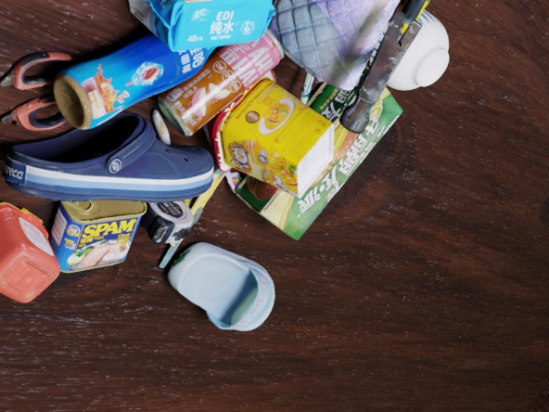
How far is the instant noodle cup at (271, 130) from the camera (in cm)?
101.3
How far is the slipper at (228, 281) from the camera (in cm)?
122.4
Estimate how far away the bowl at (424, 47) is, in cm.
116.6
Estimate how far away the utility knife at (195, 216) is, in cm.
111.4
